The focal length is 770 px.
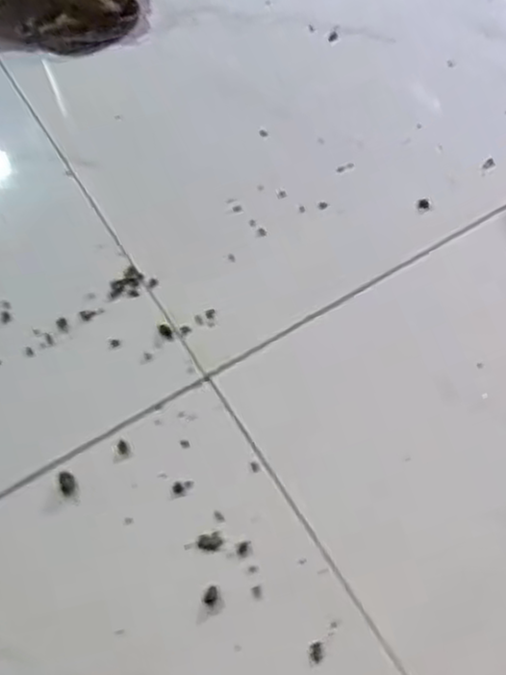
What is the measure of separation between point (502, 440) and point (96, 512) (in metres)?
0.259

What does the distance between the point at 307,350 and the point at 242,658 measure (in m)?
0.200

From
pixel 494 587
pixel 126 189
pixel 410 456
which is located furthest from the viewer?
pixel 126 189

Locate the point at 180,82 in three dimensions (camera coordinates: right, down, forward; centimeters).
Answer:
(-6.4, -23.1, 70.0)

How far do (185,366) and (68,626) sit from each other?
6.93 inches

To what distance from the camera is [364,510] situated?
18.42 inches

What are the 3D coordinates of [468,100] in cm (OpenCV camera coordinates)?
(19.1, -21.1, 66.2)

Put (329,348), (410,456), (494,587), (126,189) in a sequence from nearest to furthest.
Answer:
(494,587) < (410,456) < (329,348) < (126,189)

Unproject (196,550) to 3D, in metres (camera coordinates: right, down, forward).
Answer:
(-0.032, 0.126, 0.472)

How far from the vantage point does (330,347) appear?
536mm

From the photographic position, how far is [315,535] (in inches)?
18.32

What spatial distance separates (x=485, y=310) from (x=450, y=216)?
3.54 inches

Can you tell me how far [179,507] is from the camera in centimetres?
48.9

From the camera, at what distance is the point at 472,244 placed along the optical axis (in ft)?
1.866

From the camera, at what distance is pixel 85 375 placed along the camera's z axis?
55.5 centimetres

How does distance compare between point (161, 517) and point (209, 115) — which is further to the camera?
point (209, 115)

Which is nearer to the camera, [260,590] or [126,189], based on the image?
[260,590]

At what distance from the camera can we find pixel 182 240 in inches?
23.74

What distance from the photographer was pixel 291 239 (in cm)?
59.2

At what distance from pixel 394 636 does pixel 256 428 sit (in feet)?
0.505

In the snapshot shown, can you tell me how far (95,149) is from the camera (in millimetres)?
667

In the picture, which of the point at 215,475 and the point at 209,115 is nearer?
the point at 215,475

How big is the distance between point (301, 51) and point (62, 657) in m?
0.540
